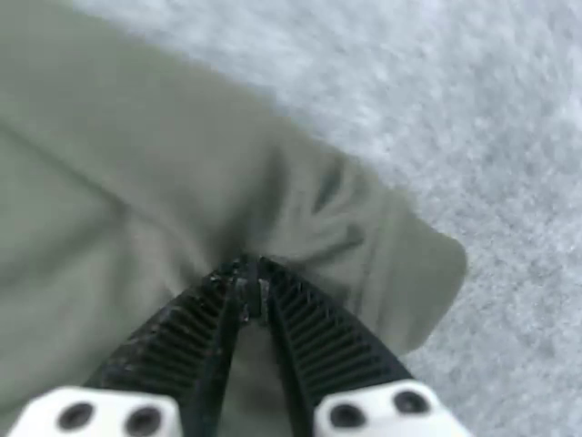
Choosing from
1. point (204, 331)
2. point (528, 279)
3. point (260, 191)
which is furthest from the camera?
point (528, 279)

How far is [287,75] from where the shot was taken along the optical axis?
120mm

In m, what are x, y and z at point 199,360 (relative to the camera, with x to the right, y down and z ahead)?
(-0.019, 0.032, 0.090)

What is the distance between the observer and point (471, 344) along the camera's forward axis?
15.5 cm

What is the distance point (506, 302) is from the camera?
154 millimetres

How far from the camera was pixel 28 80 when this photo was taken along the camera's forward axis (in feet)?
0.332

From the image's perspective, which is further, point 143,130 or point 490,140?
point 490,140

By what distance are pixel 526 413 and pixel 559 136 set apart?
0.112 m

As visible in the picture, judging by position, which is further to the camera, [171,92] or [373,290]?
[373,290]

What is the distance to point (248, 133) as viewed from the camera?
0.115 m

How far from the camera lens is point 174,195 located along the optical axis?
114mm

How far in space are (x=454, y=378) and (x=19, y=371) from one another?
5.77 inches

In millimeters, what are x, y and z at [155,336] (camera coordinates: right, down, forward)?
(-29, 28, 94)

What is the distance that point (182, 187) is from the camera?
0.375 ft

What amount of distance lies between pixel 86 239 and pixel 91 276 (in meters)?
0.011

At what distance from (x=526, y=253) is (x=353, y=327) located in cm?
8.8

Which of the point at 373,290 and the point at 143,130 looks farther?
the point at 373,290

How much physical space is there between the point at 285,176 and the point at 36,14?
0.074m

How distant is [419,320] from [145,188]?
0.097 m

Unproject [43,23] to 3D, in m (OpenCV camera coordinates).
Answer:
(-0.059, -0.046, 0.100)

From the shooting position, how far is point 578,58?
13.6 centimetres

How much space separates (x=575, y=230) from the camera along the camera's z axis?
0.152 meters

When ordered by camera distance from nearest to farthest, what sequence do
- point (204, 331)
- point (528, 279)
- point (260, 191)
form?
point (204, 331) → point (260, 191) → point (528, 279)
